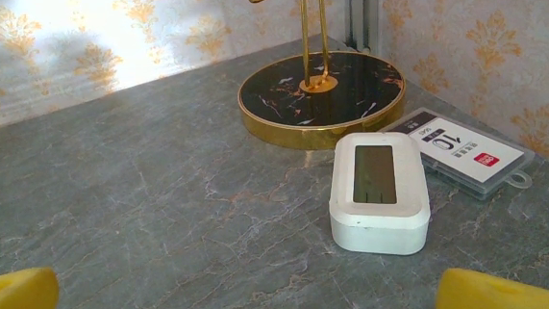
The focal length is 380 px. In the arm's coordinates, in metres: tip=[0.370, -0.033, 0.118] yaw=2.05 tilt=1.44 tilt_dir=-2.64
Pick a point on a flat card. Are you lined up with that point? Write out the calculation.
Flat card: at (461, 149)
Spot straight below the gripper: below the image
Gap right in the image ≈ 0.134 m
Gap up in the image ≈ 0.157 m
Image right, in the arm's axes = (cos(yaw), sin(yaw)) = (cos(2.05), sin(2.05)) = (-0.461, 0.887)
Image up, in the arm's axes = (-sin(yaw), cos(yaw)) = (-0.887, -0.461)
Move = gap right × image right + gap up × image up = 0.134 × (-0.461, 0.887) + 0.157 × (-0.887, -0.461) = (-0.201, 0.046) m
New position = tip + move = (0.370, -0.033) + (-0.201, 0.046) = (0.169, 0.013) m
Distance to move = √((-0.201)² + 0.046²) = 0.206 m
Lined up (within 0.02 m)? 0.206 ≥ 0.02, so no
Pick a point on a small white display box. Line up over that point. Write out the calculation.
Small white display box: at (380, 193)
Spot straight below the gripper: below the image
Gap right in the image ≈ 0.065 m
Gap up in the image ≈ 0.110 m
Image right, in the arm's axes = (cos(yaw), sin(yaw)) = (cos(2.05), sin(2.05)) = (-0.461, 0.887)
Image up, in the arm's axes = (-sin(yaw), cos(yaw)) = (-0.887, -0.461)
Move = gap right × image right + gap up × image up = 0.065 × (-0.461, 0.887) + 0.110 × (-0.887, -0.461) = (-0.128, 0.007) m
New position = tip + move = (0.370, -0.033) + (-0.128, 0.007) = (0.242, -0.026) m
Distance to move = √((-0.128)² + 0.007²) = 0.128 m
Lined up already (within 0.02 m)? 0.128 ≥ 0.02, so no
